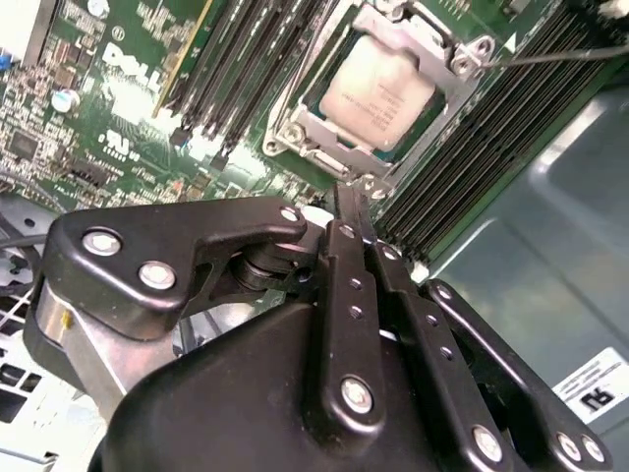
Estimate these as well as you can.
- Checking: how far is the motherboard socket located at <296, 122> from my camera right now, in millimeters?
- 186 mm
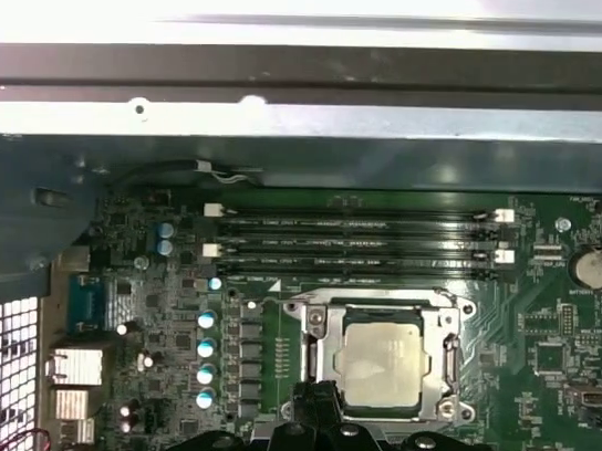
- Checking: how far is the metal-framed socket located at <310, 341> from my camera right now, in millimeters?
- 231 mm
